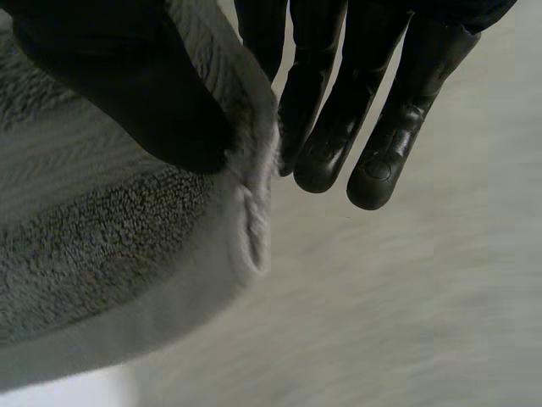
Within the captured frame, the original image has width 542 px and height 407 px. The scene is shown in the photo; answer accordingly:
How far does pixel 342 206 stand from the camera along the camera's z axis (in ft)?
1.634

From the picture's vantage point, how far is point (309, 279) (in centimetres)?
51.1

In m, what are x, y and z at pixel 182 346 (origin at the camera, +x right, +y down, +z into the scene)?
(-0.139, 0.236, 0.539)

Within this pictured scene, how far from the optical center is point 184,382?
54.2cm

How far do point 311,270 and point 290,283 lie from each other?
0.039 m

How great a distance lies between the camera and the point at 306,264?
509mm

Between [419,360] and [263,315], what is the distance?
0.239 metres

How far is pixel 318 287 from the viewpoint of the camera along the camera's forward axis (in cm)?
51.0

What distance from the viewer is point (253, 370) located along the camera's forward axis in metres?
0.526

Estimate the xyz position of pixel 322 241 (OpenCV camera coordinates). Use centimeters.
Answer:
(8.2, 6.1, 50.4)

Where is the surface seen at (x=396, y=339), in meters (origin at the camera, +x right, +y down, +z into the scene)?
(0.190, 0.205, 0.490)

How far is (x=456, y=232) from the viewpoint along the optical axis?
477mm

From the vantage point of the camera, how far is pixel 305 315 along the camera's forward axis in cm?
51.5

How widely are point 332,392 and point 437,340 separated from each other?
17.5 cm

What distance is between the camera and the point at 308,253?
0.507 m

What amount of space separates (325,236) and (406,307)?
15.7cm

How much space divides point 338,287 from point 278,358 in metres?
0.148

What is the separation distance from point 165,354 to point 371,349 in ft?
1.074
